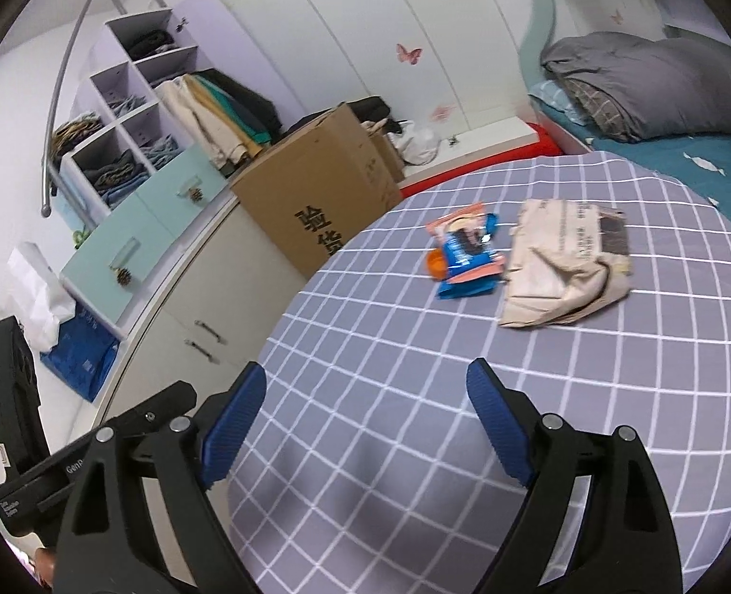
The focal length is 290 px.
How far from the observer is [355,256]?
0.366 m

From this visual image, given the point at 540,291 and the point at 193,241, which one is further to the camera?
the point at 193,241

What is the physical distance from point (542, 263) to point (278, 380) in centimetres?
26.7

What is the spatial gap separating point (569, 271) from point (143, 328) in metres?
0.844

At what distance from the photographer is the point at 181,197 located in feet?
2.763

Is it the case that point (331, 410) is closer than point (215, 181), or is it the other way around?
point (331, 410)

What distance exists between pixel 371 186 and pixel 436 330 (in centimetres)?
76.6

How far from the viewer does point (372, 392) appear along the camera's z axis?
22.2 centimetres

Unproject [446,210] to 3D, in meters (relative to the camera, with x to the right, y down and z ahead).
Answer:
(0.096, -0.102, 0.328)

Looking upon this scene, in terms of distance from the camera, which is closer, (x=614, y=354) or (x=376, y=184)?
(x=614, y=354)

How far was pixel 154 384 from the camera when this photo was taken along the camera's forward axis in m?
0.593

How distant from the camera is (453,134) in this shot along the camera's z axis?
1273mm

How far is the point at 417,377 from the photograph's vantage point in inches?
8.28

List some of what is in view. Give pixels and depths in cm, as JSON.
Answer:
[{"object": "crumpled paper bag", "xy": [568, 272], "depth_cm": 16.2}, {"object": "table", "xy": [364, 466], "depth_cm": 18.0}, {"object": "snack wrappers", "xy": [464, 255], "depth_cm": 22.9}]

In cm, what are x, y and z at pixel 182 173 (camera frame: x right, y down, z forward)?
(-66.6, -44.1, 84.3)

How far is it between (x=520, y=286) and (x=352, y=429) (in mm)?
166

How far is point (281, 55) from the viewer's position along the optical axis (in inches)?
40.94

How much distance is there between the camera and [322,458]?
201 millimetres
